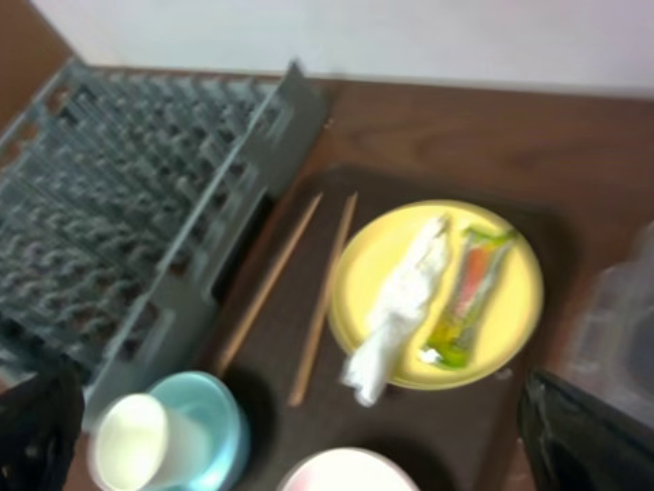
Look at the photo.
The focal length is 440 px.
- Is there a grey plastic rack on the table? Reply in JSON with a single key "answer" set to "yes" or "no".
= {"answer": "yes"}
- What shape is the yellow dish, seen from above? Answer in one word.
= round
- Where along the depth axis is the spot at pixel <559, 27>, counting from the camera (centimetres)?
= 45.0
- Tell me how far into the scene the spot at <503, 302> sits, measured from the camera. Answer in centimetres.
= 39.8
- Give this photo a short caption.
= Tableware and wrapped items on a dark tray
- Pick the farther one: the spot at pixel <220, 428> or the spot at pixel <154, 233>.
= spot at pixel <154, 233>
